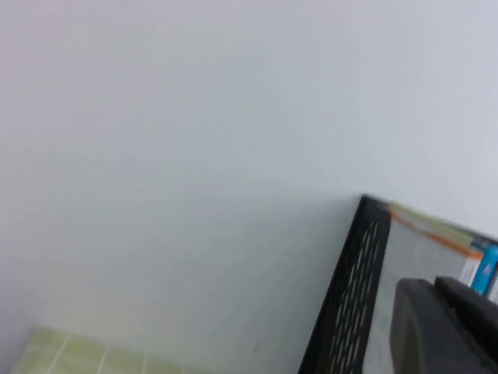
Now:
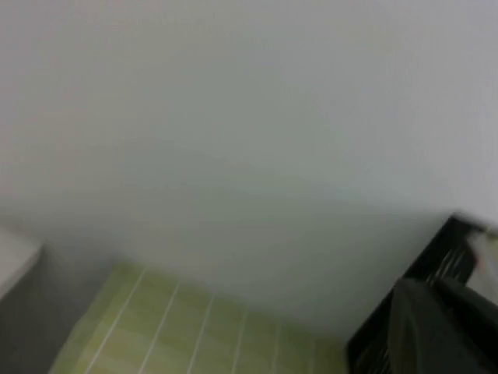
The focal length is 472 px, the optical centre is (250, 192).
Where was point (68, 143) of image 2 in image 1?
out of view
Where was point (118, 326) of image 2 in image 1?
[61, 336]
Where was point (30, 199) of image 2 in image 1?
out of view
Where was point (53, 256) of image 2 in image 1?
out of view
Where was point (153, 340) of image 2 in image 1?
[104, 345]
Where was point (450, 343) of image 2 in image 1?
on the gripper
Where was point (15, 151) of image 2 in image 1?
out of view
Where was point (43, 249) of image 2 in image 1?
out of view
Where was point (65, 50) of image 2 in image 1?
out of view
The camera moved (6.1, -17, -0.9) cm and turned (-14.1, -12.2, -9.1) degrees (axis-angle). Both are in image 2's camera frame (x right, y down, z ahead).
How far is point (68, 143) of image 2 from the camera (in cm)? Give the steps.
Match in image 1: out of view, so can't triangulate
Estimated depth ≈ 61.5 cm
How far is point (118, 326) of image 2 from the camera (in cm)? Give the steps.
Match in image 1: (61, 336)
Lens distortion: small
With the camera's turn undone = (61, 336) rotated by (14.1, 12.2, 9.1) degrees = (165, 190)
Parallax in y = 190 − 326 = -136 px
Pixels from centre = 190 − 192 = -2 px
Depth = (focal length × move down − pixels from centre × move ahead) / parallax = (472 × (-17) − (-2) × (-0.9)) / (-136) = (-8024 − 1.8) / (-136) = -8025.8 / (-136) = 59.0 cm
